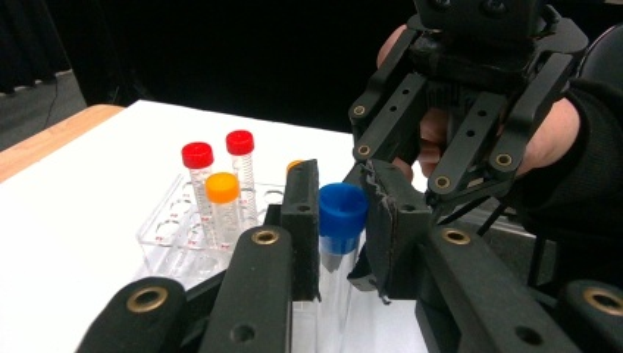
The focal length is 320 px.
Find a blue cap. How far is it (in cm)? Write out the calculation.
Location: (343, 196)
Endpoints: (343, 183), (343, 253)
Size in pixels = 253 - 183 = 70 px
Physical size ≈ 2.1 cm
Distance = focal length × physical size / size in pixels = 320 × 2.1 / 70 = 9.6 cm
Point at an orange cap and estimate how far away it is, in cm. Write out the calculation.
Location: (221, 181)
Endpoints: (206, 187), (238, 187)
Size in pixels = 238 - 206 = 32 px
Physical size ≈ 2.0 cm
Distance = focal length × physical size / size in pixels = 320 × 2.0 / 32 = 20.0 cm
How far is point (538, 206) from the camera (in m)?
0.217
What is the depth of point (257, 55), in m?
1.056
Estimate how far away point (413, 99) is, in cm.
14.3
